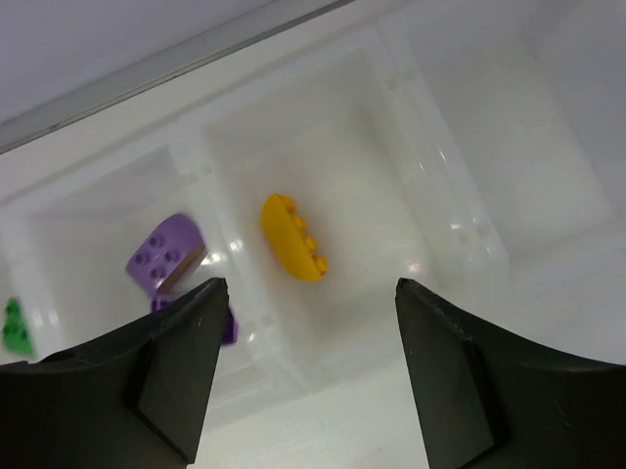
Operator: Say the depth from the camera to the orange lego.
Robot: about 9.8 inches
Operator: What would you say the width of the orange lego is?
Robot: about 0.9 inches
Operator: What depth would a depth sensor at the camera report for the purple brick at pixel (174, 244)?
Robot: about 10.7 inches
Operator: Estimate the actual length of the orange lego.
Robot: about 2.4 inches
